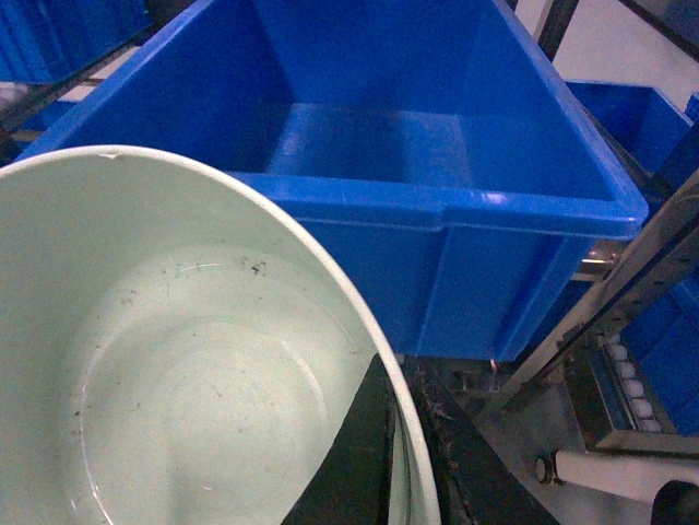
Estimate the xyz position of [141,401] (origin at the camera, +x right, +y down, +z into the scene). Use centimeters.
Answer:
(-5.8, 3.5, 11.7)

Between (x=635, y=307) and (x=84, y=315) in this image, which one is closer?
(x=84, y=315)

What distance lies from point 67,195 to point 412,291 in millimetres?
228

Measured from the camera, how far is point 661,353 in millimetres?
741

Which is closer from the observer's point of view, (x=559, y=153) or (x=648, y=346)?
(x=559, y=153)

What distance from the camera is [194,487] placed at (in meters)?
0.11

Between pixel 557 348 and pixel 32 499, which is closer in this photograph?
pixel 32 499

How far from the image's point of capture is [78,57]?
0.76 meters

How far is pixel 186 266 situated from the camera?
11.0cm

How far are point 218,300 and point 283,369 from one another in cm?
2.4

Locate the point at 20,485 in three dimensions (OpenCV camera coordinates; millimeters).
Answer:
(-87, 55, 112)

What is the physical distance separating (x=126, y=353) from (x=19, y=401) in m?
0.03

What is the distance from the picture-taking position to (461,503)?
62mm

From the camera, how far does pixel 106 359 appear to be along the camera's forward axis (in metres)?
0.12

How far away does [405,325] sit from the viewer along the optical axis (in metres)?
0.33

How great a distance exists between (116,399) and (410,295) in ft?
0.69

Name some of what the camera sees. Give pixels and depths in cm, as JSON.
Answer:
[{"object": "green bowl", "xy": [164, 371], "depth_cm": 11.8}, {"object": "large deep blue crate", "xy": [382, 142], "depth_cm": 62.2}]

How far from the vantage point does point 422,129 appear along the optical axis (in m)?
0.65
